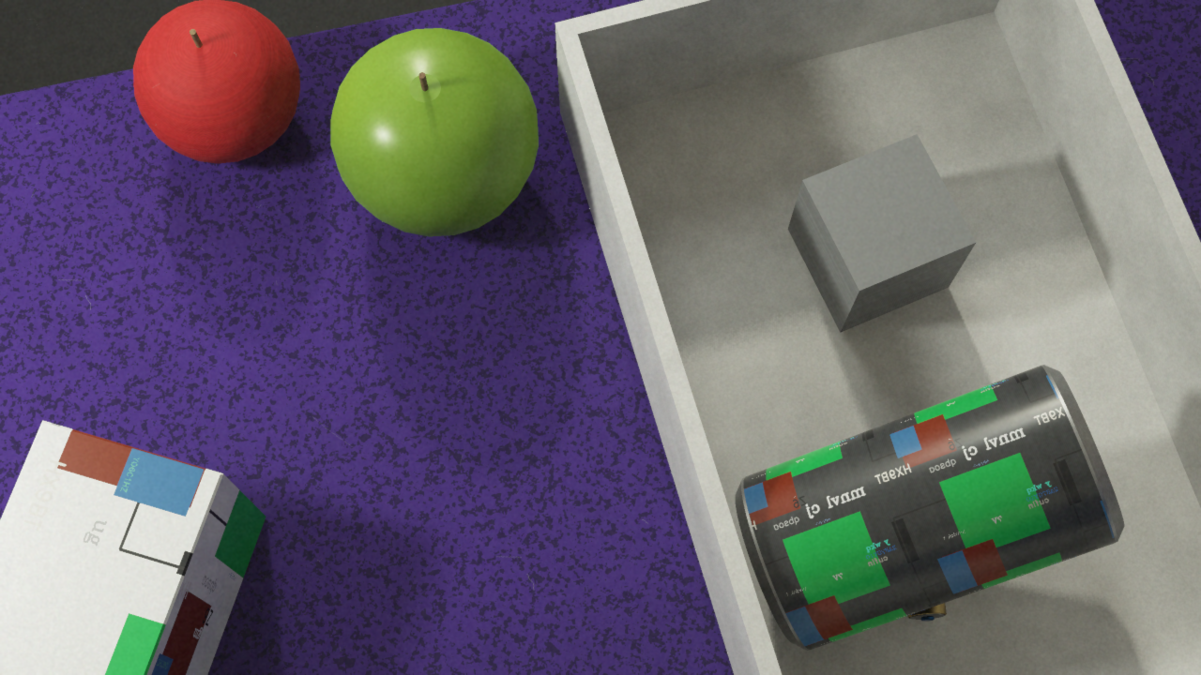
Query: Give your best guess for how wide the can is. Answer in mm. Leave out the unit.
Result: 65
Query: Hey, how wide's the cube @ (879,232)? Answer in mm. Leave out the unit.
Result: 65
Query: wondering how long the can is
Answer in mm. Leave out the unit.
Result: 121
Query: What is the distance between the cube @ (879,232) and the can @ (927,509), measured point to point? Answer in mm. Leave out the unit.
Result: 117
